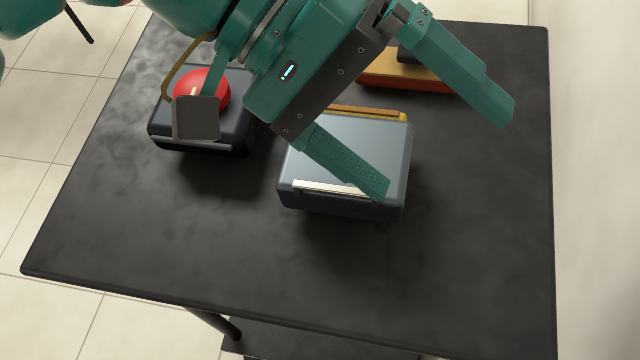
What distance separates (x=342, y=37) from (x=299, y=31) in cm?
2.5

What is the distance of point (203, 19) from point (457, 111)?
0.422 metres

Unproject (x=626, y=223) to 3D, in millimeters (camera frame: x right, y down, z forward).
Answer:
(601, 85, 904)

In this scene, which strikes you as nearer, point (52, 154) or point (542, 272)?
point (542, 272)

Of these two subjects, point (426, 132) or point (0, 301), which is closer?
point (426, 132)

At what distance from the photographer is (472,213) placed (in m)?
0.534

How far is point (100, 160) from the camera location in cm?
62.5

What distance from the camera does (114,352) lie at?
1452 mm

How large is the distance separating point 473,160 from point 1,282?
1.708 m

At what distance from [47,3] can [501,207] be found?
18.71 inches

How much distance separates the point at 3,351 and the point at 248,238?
4.641 feet

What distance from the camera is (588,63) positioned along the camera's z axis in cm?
123.0

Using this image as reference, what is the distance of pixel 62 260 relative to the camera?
1.832 ft

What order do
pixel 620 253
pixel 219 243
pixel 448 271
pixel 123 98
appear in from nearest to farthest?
1. pixel 448 271
2. pixel 219 243
3. pixel 123 98
4. pixel 620 253

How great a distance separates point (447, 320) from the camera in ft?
1.576

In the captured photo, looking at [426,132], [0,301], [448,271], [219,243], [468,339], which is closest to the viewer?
[468,339]

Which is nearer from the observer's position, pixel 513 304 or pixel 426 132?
pixel 513 304

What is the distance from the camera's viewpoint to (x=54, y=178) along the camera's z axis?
179.8 cm

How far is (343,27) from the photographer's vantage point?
0.246 meters

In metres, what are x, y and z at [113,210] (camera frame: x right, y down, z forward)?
(-0.262, 0.039, 0.585)

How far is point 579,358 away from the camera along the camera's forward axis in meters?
1.036

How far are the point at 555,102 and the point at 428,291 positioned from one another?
1.226 m

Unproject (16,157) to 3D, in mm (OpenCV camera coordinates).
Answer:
(-1230, -91, 1867)
